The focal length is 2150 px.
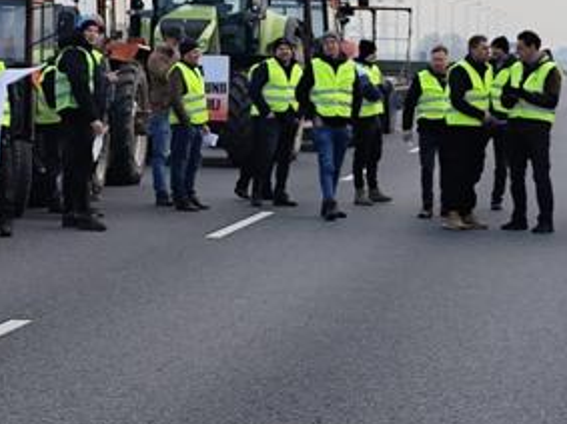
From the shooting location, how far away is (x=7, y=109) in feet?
61.2

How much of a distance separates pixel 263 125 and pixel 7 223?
13.7 ft

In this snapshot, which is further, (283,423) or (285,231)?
(285,231)

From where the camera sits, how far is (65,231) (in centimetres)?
1909

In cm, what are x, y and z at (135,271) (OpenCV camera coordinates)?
(-107, 42, 1550)

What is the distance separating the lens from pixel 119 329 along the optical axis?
12.1 metres

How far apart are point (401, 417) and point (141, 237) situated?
9534 millimetres

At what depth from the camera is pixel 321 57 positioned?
2136cm

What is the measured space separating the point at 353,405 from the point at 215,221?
1097 cm

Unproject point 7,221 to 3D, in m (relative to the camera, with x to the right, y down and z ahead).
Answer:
(-2.38, 0.08, 18.51)

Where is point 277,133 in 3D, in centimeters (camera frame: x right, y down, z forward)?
(-6, -82, 2220)

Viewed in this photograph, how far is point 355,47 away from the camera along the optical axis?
25.7m

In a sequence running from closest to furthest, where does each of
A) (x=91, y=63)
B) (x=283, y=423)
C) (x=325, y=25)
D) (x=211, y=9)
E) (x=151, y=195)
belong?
(x=283, y=423) < (x=91, y=63) < (x=151, y=195) < (x=211, y=9) < (x=325, y=25)

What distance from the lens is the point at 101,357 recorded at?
10.9 meters

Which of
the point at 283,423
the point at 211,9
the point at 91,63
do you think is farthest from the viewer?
the point at 211,9

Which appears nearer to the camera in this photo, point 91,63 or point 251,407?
point 251,407

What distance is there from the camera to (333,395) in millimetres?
9755

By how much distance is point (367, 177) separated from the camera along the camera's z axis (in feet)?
77.2

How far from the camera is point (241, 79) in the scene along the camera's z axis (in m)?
28.5

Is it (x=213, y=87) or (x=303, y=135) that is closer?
(x=213, y=87)

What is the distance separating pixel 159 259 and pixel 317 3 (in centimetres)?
1957

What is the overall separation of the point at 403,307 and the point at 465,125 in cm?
669

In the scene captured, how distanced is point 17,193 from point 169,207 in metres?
2.37
